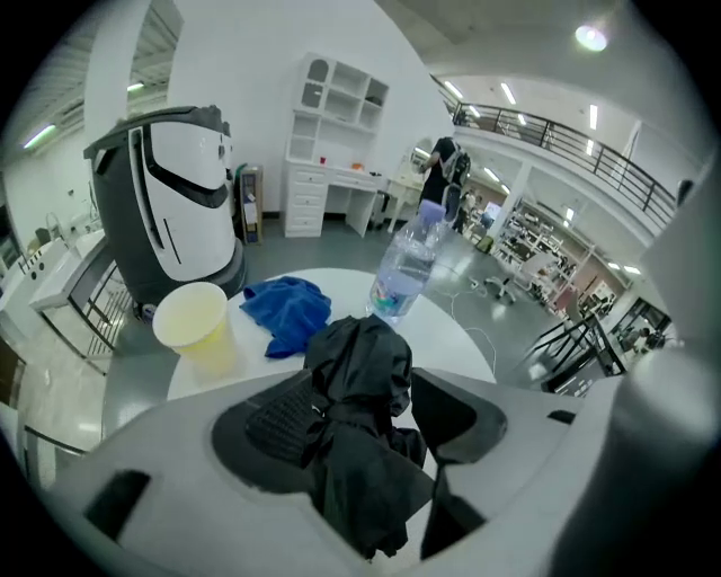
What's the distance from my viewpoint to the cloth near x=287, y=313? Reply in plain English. The cloth near x=287, y=313 lies at roughly 21.2cm from the camera.
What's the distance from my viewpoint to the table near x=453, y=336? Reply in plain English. The table near x=453, y=336 lies at roughly 30.8cm from the camera.
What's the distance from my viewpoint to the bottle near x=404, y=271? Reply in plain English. The bottle near x=404, y=271 lies at roughly 20.9cm from the camera.
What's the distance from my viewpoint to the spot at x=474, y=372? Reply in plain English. The spot at x=474, y=372 lies at roughly 24.9cm from the camera.
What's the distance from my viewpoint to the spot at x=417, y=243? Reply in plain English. The spot at x=417, y=243 lies at roughly 19.4cm from the camera.
